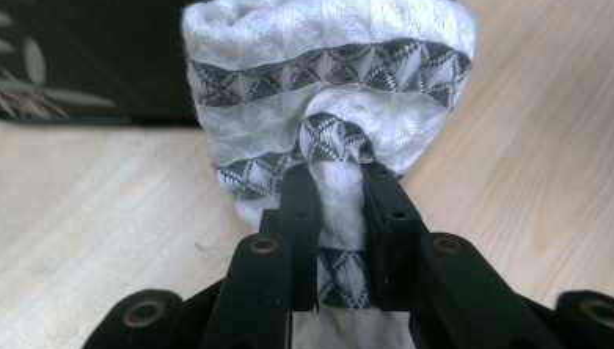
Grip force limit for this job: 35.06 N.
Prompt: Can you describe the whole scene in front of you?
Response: My two black gripper fingers are pinching a white cloth with dark grey patterned bands, which is bunched up between them. Behind it is a pale surface with wood grain, and a black object with a leaf design sits at the upper left.

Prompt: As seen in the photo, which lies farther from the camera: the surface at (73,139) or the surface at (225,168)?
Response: The surface at (73,139)

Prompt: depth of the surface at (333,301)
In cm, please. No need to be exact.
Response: 8 centimetres

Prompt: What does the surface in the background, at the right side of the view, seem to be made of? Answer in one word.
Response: Wood

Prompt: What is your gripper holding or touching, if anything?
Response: My gripper is holding a white fabric item with dark grey patterned bands.

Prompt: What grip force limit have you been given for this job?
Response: The grip force limit for this job is 35.06 N.

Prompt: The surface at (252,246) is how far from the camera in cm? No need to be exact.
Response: 7 centimetres

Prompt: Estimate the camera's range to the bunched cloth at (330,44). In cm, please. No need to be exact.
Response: 7 centimetres

